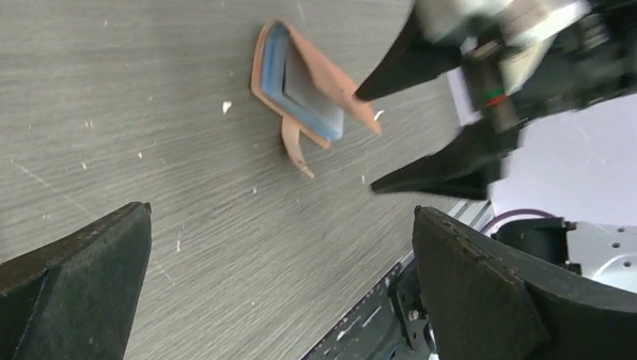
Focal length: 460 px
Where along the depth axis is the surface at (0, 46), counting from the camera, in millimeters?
Approx. 204mm.

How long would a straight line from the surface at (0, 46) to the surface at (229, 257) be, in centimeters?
Approx. 17.5cm.

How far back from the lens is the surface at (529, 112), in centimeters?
Approx. 26.5cm.

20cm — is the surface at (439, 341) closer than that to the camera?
Yes.

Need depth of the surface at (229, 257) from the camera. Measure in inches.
Approx. 11.8in.

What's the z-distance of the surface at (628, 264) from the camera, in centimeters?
Approx. 41.0cm.

